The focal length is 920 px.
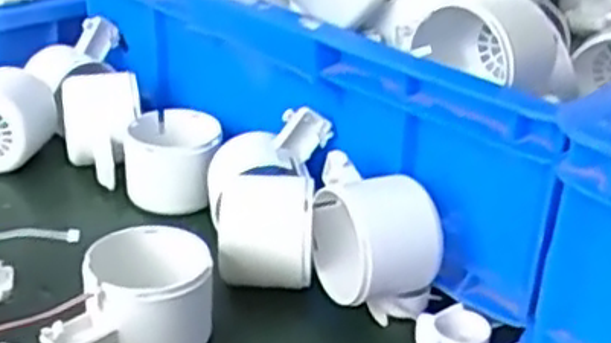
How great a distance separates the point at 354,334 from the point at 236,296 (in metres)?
0.065

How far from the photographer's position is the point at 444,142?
0.469 m

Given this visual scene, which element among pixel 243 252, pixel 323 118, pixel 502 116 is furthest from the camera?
pixel 323 118

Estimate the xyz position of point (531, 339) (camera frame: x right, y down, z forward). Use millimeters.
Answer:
(101, 75, 410)

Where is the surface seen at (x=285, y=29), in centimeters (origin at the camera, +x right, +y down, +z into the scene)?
(-1.1, -7.7, 49.8)

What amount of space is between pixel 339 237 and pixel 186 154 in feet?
0.378

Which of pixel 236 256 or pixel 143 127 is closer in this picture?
pixel 236 256

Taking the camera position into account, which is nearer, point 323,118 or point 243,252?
point 243,252

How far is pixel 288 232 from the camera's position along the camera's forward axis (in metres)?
0.459

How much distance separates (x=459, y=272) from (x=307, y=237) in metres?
0.080

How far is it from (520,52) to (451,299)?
12.8cm

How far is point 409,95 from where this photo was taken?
0.458 meters

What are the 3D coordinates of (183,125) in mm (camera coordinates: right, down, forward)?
(-78, -29, 586)

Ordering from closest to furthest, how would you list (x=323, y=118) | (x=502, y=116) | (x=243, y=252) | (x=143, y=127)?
(x=502, y=116) → (x=243, y=252) → (x=323, y=118) → (x=143, y=127)

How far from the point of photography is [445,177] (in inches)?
19.15

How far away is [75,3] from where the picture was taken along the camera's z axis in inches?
26.06

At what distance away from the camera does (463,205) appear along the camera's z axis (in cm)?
49.7

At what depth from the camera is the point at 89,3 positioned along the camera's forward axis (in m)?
0.653

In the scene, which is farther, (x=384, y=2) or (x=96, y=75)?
(x=96, y=75)

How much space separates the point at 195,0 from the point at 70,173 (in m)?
0.139

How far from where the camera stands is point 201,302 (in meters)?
0.422

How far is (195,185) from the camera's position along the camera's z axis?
1.782 ft
